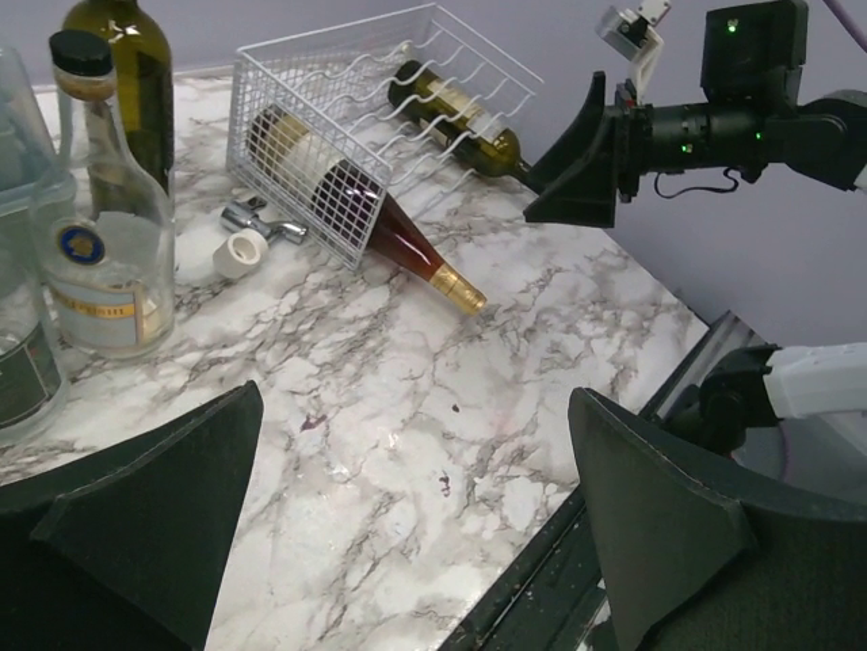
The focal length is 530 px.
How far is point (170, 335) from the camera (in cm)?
47.8
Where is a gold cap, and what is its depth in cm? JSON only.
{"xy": [447, 278], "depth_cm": 58.6}
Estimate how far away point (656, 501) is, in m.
0.09
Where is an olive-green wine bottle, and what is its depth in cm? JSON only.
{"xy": [140, 46], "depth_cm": 39.1}
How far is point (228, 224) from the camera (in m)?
0.56
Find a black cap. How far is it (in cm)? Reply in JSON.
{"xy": [79, 53], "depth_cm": 27.7}
